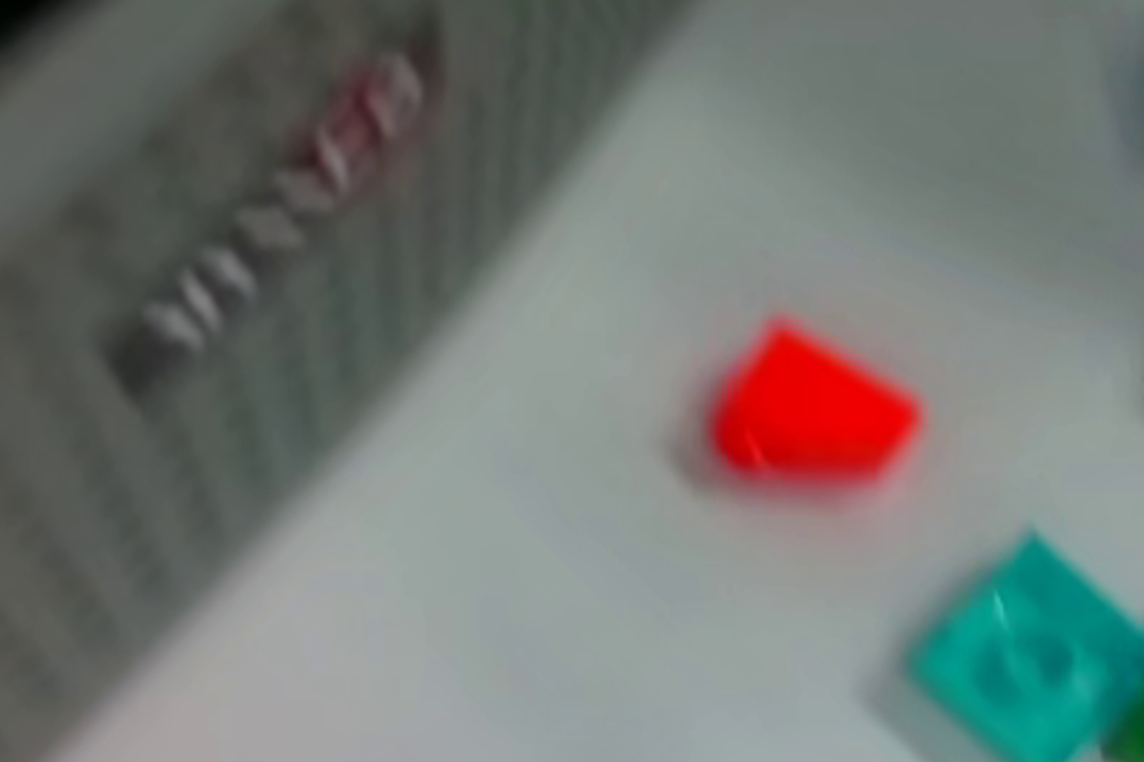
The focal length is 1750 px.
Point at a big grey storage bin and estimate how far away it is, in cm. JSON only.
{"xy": [7, 504], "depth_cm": 19.4}
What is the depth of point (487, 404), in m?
0.309
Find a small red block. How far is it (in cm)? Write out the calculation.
Location: (803, 412)
Edge pixels: (735, 379), (880, 467)
Span in pixels = √((880 − 735)² + (467 − 379)²) = 170 px
Real span ≈ 3.0 cm
Depth = focal length × real span ÷ span in pixels = 1750 × 3.0 ÷ 170 = 30.9 cm
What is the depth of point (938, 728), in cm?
29.9
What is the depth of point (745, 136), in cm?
33.6
